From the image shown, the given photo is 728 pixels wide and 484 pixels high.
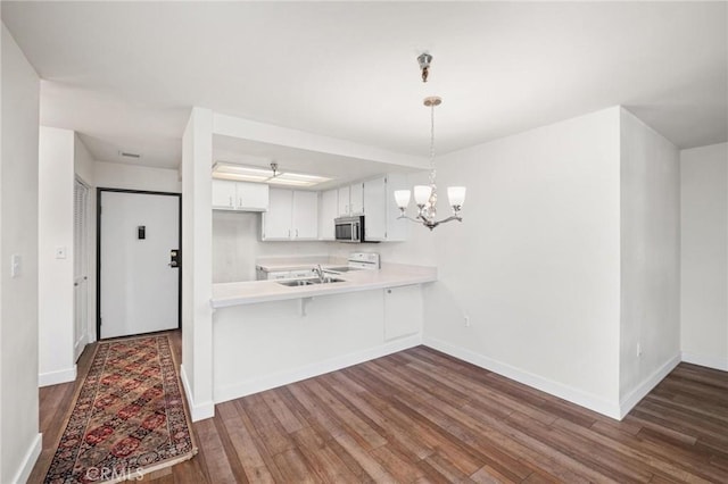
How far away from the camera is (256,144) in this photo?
9.89ft

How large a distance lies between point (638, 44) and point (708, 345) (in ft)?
12.3

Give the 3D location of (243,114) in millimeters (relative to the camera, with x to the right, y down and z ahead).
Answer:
(-988, -1054, 2717)

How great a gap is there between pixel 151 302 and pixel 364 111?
13.5ft

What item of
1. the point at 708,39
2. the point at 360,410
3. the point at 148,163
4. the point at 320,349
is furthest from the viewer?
the point at 148,163

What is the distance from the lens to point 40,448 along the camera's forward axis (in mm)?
2125

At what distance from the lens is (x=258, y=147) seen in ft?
10.1

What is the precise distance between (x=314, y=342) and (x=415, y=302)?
1517 mm

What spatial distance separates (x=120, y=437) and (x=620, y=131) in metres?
4.33

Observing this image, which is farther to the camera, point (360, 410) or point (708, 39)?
point (360, 410)

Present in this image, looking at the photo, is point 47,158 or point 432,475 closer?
point 432,475

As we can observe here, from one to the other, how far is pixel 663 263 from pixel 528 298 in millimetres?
1535

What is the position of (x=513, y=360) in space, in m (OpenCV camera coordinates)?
(1.51, 1.20, 3.34)

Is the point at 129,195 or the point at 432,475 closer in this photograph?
the point at 432,475

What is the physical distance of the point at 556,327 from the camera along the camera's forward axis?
2990 millimetres

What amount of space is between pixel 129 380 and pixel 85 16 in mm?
3091

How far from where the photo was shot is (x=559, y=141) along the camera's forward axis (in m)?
2.94

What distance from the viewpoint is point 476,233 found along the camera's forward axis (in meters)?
3.66

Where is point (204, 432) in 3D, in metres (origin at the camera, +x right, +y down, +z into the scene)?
(-1.17, 1.39, 2.41)

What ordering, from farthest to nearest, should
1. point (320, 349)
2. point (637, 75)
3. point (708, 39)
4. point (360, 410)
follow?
point (320, 349) → point (360, 410) → point (637, 75) → point (708, 39)

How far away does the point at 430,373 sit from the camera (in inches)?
137

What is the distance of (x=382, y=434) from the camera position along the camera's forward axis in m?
2.40

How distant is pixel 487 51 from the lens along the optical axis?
5.93 ft
